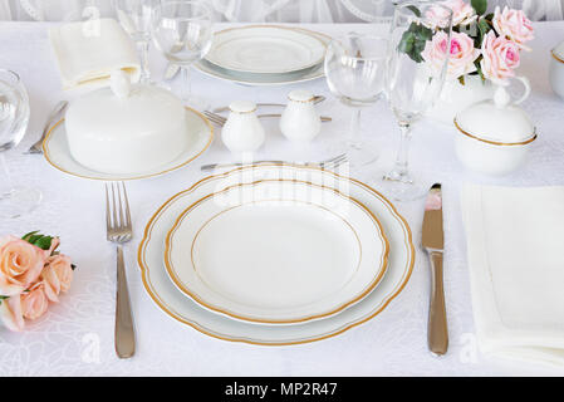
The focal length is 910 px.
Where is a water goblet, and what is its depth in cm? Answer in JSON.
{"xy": [357, 83], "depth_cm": 98.1}
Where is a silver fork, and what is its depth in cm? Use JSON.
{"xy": [119, 238], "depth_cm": 88.1}
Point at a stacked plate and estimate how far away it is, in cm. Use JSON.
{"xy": [276, 255], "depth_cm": 86.9}
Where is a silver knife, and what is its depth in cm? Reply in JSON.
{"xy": [436, 270], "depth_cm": 84.6}
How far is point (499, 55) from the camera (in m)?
0.989
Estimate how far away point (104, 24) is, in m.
1.229
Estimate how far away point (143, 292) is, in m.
0.827
